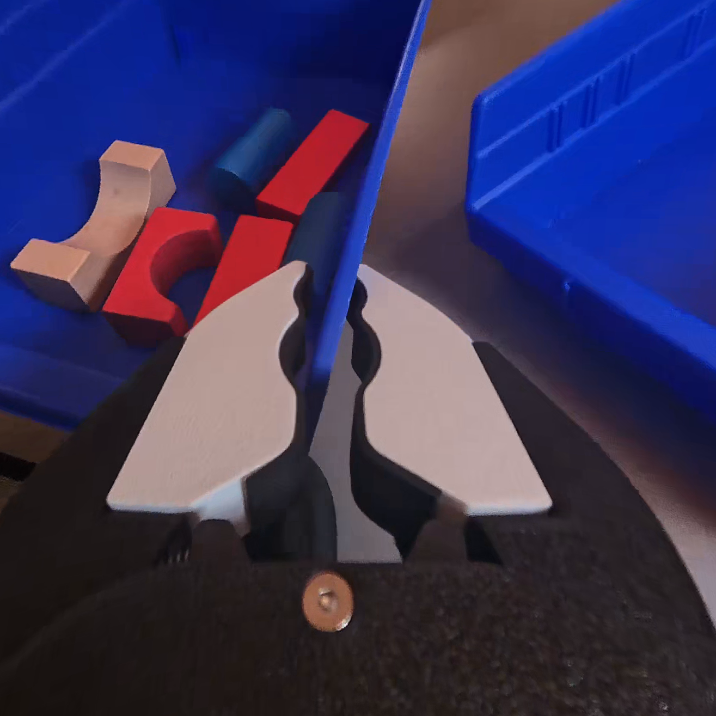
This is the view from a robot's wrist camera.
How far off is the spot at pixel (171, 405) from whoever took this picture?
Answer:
7.9 cm
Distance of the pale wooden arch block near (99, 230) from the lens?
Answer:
20.6 cm
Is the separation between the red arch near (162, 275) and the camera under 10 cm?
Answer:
No
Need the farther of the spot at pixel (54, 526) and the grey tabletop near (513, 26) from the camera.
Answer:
The grey tabletop near (513, 26)
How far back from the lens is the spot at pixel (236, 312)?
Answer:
10.1 cm
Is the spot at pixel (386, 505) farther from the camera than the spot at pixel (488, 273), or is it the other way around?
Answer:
The spot at pixel (488, 273)
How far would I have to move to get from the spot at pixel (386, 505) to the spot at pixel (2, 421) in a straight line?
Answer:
46.5 cm
